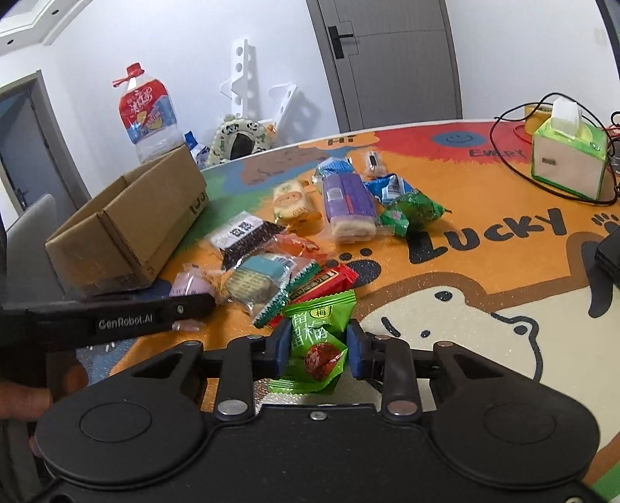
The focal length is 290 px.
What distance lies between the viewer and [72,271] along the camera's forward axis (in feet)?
0.873

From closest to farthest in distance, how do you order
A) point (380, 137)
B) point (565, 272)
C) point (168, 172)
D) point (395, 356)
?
point (395, 356) → point (565, 272) → point (168, 172) → point (380, 137)

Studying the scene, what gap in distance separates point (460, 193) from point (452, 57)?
1842 millimetres

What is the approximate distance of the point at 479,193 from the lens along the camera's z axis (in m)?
0.276

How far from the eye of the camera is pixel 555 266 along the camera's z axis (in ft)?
0.572

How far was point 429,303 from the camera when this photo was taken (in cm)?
18.8

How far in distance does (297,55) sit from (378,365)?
6.508ft

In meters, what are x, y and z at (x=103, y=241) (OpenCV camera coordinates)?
(-0.214, -0.014, 0.230)

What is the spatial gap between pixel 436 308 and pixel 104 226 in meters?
0.296

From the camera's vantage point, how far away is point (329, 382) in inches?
4.73

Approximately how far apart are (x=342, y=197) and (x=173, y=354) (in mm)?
221

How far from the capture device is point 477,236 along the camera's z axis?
0.740ft

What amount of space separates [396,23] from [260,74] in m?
0.964

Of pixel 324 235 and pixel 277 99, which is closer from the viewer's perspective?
pixel 324 235

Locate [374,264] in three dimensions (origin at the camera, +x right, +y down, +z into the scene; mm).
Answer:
(45, 8, 232)

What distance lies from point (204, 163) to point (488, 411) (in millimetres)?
1993

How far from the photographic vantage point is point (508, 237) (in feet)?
0.701

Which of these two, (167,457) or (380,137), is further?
(380,137)

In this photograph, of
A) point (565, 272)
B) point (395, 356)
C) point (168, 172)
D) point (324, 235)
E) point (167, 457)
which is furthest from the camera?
point (168, 172)

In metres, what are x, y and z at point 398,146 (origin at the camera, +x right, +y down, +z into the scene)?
(0.131, -0.177, 0.434)

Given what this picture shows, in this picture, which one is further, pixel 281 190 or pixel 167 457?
pixel 281 190

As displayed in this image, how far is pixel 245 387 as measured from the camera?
65mm

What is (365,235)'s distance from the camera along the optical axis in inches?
9.65
